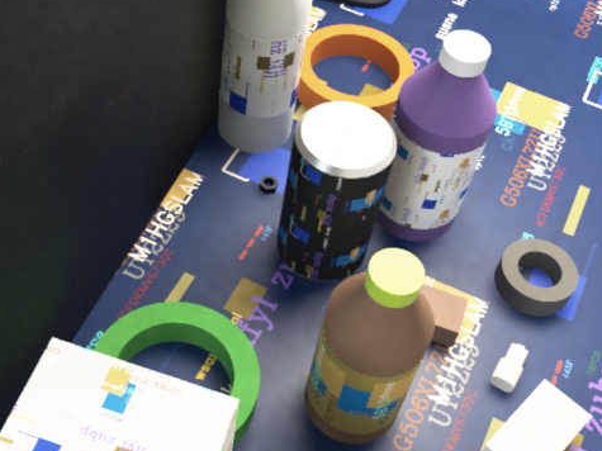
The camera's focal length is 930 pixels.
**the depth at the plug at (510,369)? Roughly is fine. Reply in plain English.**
The camera is 63 centimeters from the plug at (510,369).

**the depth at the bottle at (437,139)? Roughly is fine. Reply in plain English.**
The camera is 62 centimeters from the bottle at (437,139).

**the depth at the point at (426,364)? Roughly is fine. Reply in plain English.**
The camera is 64 centimeters from the point at (426,364).

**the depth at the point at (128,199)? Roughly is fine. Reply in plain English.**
The camera is 62 centimeters from the point at (128,199).

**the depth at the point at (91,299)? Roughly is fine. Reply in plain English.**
The camera is 62 centimeters from the point at (91,299).

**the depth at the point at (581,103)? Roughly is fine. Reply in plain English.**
The camera is 82 centimeters from the point at (581,103).

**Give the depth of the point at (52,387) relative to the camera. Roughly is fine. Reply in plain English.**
I'd estimate 41 centimeters.

